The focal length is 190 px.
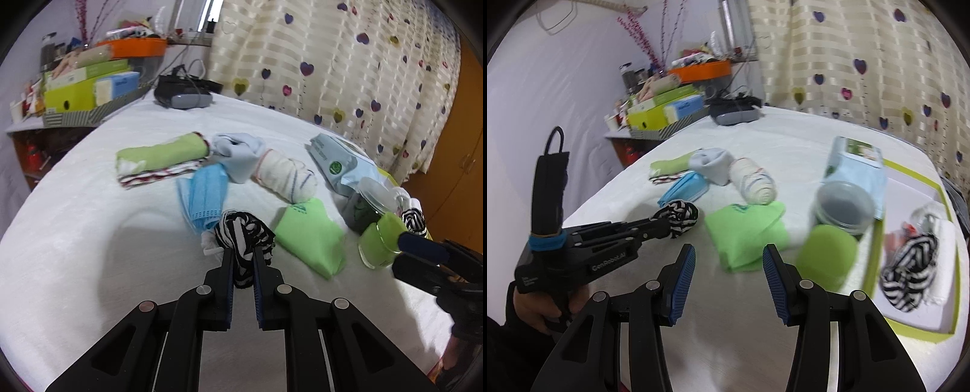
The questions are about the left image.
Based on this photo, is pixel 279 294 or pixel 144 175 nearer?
pixel 279 294

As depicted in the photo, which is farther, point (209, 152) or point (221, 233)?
point (209, 152)

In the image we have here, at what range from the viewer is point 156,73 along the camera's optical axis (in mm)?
592

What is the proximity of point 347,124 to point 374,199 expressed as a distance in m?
0.73

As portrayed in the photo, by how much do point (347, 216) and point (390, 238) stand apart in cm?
8.1

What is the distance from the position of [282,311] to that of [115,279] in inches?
4.80

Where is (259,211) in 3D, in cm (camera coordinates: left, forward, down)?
(-2.0, 20.2, 0.8)

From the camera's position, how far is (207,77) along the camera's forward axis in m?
0.52

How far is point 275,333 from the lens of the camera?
113mm

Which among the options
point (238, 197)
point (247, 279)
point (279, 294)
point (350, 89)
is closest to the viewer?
point (279, 294)

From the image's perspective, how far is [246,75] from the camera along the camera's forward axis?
0.57 m

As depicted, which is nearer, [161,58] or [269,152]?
[269,152]

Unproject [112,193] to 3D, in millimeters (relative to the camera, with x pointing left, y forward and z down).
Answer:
(138, 165, -12)

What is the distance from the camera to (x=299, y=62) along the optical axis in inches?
22.49

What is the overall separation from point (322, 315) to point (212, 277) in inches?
2.21

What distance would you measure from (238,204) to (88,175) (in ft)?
0.63

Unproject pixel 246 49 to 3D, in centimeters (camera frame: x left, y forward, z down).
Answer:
(-1.9, 50.4, -56.6)

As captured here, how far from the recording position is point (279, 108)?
0.70 metres

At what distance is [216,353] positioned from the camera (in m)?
0.10

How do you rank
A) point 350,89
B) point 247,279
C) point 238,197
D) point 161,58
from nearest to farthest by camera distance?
1. point 247,279
2. point 238,197
3. point 161,58
4. point 350,89

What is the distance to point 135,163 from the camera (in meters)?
0.16

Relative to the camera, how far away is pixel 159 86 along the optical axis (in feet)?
1.11

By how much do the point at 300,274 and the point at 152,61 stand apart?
83.6cm
